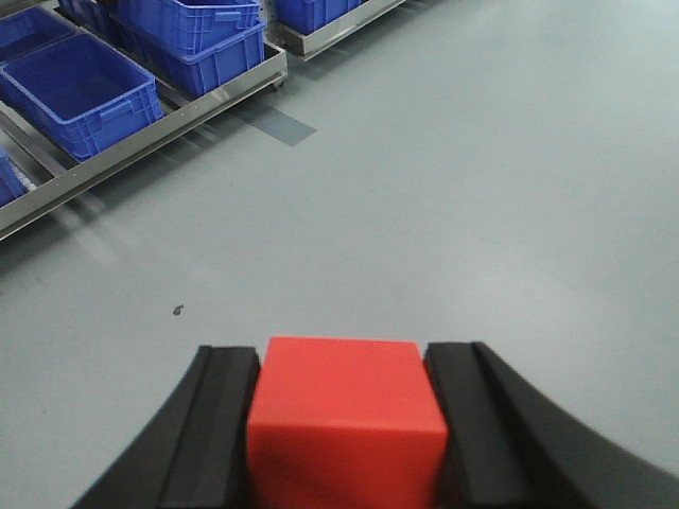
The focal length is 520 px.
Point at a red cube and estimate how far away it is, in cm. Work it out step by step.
Location: (347, 429)
Endpoints: (248, 423), (445, 423)
Apparent span = 445 - 248 = 197 px
Actual span ≈ 3.6 cm
Depth = focal length · actual span / apparent span = 520 · 3.6 / 197 = 9.5 cm
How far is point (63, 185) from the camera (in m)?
1.55
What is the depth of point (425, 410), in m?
0.10
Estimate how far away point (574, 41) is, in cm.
225.6
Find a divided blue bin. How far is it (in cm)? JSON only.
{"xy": [202, 73], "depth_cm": 174.1}
